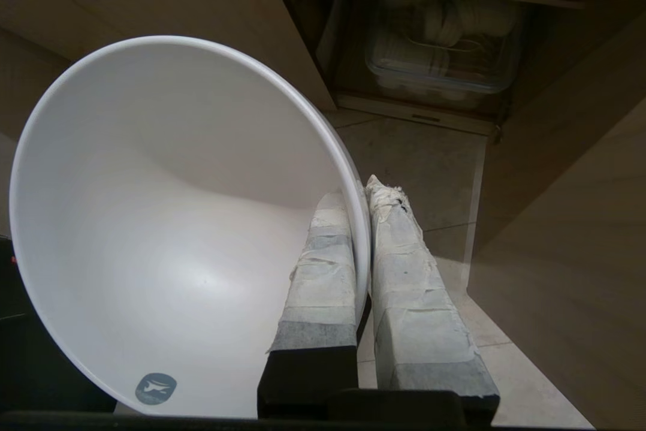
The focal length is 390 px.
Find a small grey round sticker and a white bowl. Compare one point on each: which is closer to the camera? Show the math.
Small grey round sticker: at (154, 390), depth ≈ 13.6 cm
White bowl: at (181, 157), depth ≈ 15.7 cm
Comparison: 13.6 < 15.7
Answer: small grey round sticker
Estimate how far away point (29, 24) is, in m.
0.827
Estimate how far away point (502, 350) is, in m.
1.014
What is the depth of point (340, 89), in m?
0.999
